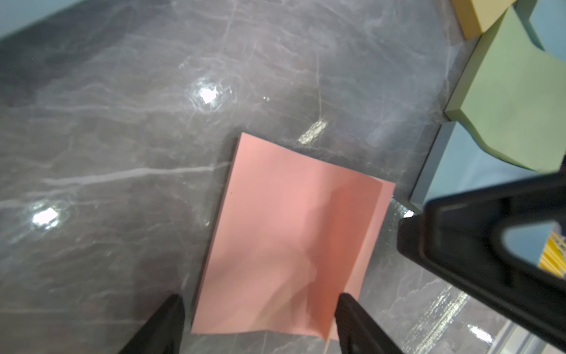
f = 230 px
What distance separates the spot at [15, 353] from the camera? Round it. Close to 7 cm.
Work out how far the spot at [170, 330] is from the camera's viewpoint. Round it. The camera is 7 cm from the spot at [170, 330].
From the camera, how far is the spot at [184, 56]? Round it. Close to 9 cm.
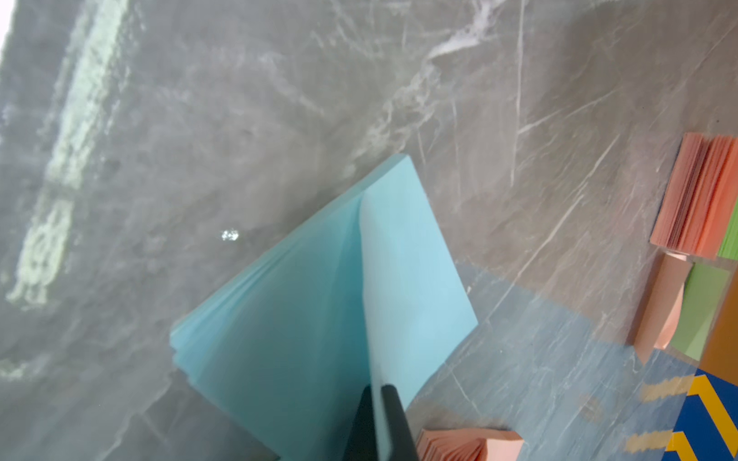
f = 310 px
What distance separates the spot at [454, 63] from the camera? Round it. Close to 10 cm.
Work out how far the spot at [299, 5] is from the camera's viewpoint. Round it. The camera is 8 cm from the spot at [299, 5].
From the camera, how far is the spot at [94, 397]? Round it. Close to 8 cm.
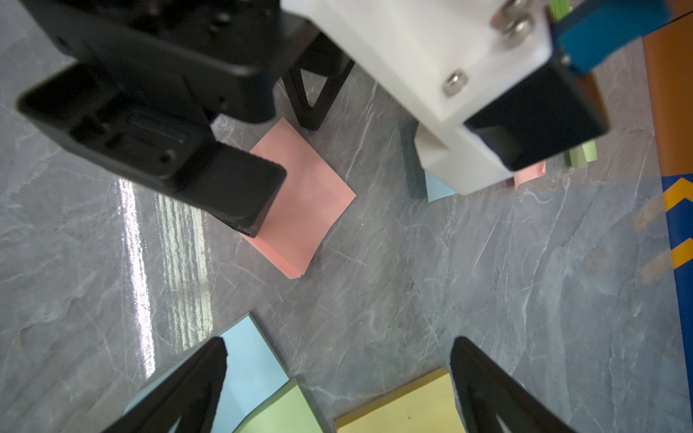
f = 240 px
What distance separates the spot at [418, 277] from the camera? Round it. Close to 21 cm.
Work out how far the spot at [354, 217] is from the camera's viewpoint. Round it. The camera is 20 cm from the spot at [354, 217].
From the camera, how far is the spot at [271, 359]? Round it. Close to 16 cm.
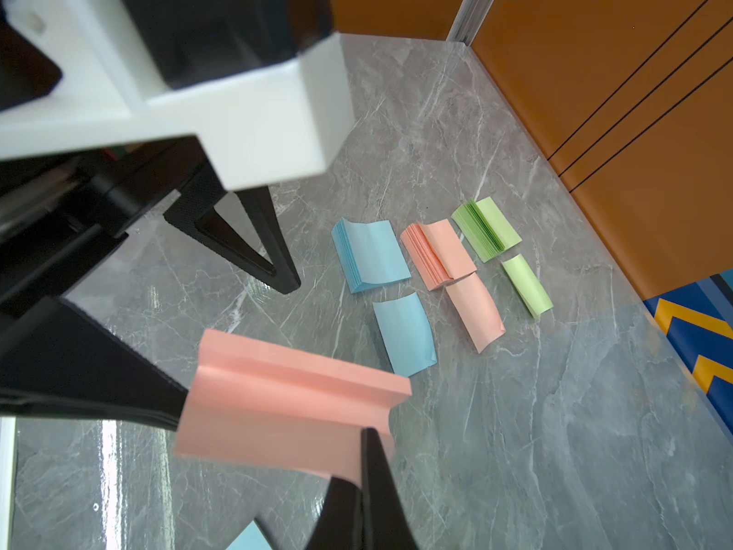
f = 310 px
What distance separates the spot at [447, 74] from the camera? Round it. Close to 58 cm.
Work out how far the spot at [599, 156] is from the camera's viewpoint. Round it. The camera is 51 cm from the spot at [599, 156].
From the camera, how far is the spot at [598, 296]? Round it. Close to 45 cm.
